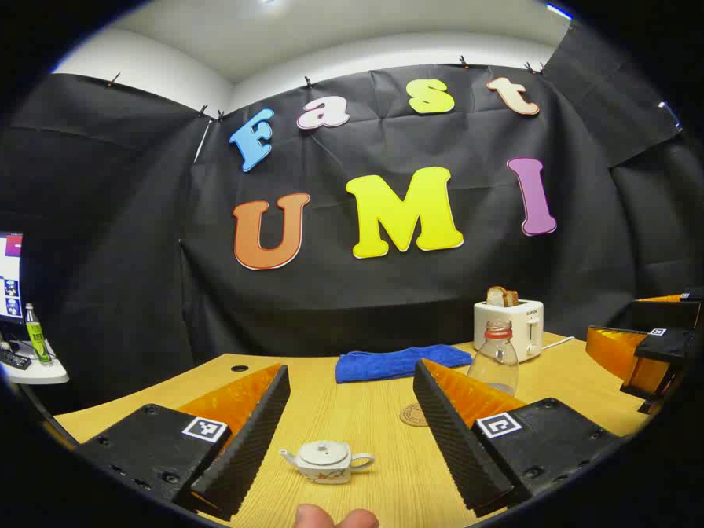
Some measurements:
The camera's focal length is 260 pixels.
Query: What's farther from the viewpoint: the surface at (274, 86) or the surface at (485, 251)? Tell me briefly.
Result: Looks like the surface at (274, 86).
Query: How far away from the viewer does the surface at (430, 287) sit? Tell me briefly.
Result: Approximately 0.670 metres.
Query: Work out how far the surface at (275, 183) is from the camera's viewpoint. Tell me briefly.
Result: About 0.845 metres.
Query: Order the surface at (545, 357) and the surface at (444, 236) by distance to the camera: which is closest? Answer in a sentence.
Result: The surface at (545, 357) is nearer the lens.
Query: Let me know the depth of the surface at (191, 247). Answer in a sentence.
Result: It's about 0.800 metres away.
